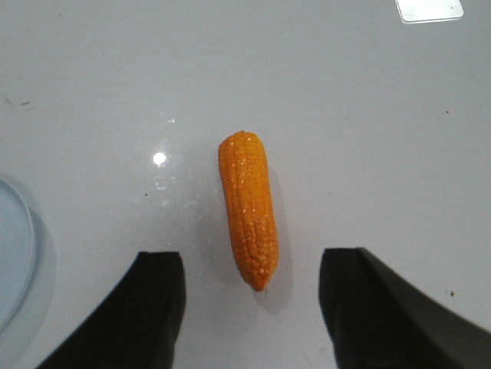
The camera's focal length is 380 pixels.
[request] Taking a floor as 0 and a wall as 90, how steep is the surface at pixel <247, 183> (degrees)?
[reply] 5 degrees
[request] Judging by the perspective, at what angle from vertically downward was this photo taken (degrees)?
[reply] 24 degrees
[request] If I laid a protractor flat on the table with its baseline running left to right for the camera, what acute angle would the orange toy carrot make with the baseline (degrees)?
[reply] 80 degrees
